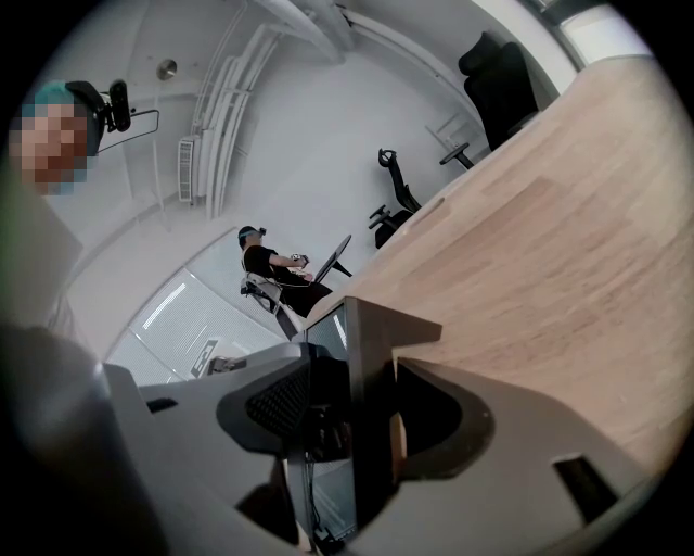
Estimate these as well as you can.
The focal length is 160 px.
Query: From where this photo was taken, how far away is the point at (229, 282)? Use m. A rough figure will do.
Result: 2.0 m
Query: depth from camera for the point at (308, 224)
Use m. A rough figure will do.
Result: 2.2 m
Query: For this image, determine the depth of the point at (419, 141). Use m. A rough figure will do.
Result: 1.3 m
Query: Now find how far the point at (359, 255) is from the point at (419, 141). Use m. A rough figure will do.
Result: 1.6 m
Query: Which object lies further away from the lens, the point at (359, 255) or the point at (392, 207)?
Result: The point at (359, 255)
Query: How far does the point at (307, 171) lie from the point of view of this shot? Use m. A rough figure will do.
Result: 1.8 m
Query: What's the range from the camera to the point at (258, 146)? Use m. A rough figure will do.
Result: 1.7 m
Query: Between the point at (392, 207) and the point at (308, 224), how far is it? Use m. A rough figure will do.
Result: 1.1 m
